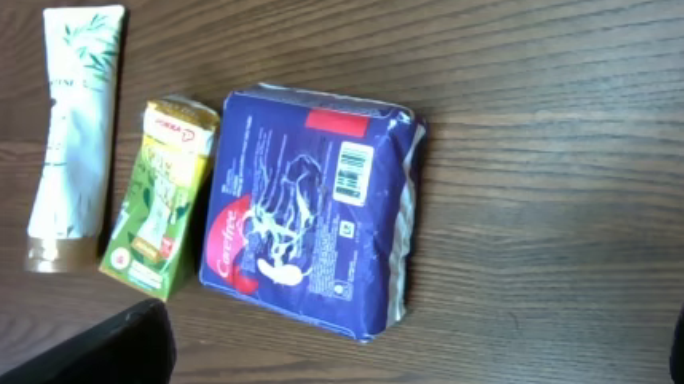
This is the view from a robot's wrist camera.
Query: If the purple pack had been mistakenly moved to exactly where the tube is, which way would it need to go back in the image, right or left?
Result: right
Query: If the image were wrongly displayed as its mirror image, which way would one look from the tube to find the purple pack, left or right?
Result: left
